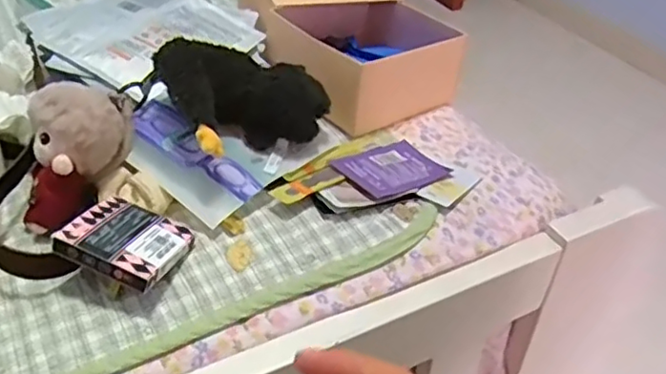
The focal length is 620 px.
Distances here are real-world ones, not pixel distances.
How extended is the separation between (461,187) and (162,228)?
0.824ft

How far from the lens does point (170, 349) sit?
411mm

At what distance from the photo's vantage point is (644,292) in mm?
1319

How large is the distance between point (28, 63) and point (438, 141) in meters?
0.404

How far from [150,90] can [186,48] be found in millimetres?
59

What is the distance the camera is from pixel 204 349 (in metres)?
0.419

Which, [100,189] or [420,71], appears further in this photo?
[420,71]

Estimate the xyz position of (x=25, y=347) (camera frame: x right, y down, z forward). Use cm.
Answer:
(-20.0, 10.5, 40.4)

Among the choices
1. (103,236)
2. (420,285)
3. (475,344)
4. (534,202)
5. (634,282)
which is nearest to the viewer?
(103,236)

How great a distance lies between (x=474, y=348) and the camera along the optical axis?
2.005 ft

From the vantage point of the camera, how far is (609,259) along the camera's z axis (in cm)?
132.5

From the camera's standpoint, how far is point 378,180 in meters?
0.524

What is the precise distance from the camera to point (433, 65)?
0.654 metres

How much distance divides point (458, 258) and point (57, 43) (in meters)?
0.429

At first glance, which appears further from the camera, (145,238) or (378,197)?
(378,197)

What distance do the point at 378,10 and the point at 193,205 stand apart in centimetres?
34.5

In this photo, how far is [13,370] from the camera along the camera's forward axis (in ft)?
1.289

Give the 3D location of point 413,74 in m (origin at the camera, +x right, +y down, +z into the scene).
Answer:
(0.087, -0.121, 0.668)

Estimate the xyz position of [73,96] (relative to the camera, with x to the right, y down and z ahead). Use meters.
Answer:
(-0.197, -0.068, 0.471)

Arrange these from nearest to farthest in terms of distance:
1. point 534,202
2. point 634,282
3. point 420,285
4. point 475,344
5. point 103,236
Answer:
point 103,236, point 420,285, point 534,202, point 475,344, point 634,282

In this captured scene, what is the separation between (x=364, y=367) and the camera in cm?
24.0

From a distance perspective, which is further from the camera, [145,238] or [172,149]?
[172,149]

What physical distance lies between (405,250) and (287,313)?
0.345ft
